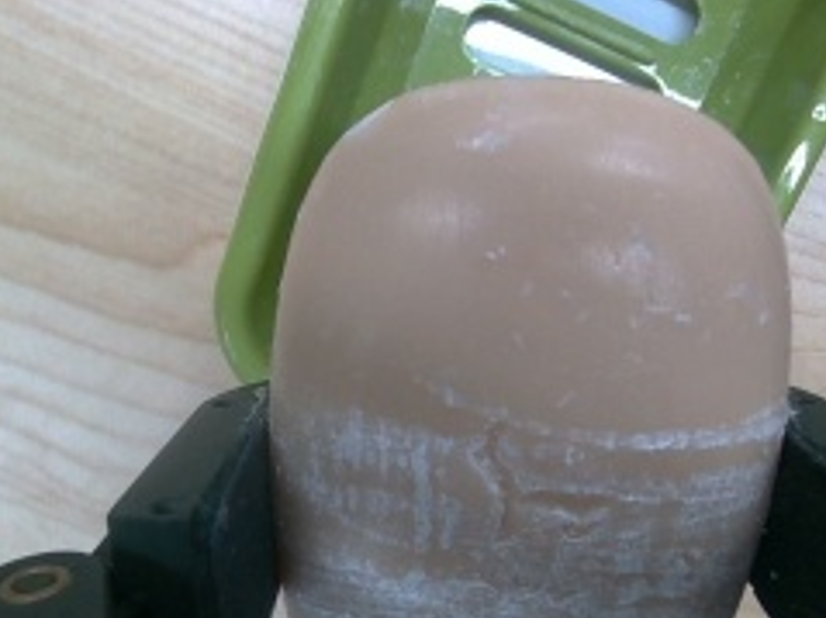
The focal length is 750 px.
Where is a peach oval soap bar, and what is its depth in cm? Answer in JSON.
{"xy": [530, 350], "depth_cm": 6.7}
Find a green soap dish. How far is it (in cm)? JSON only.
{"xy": [758, 56], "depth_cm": 15.3}
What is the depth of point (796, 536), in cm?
8.0
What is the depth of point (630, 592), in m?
0.077
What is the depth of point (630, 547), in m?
0.075
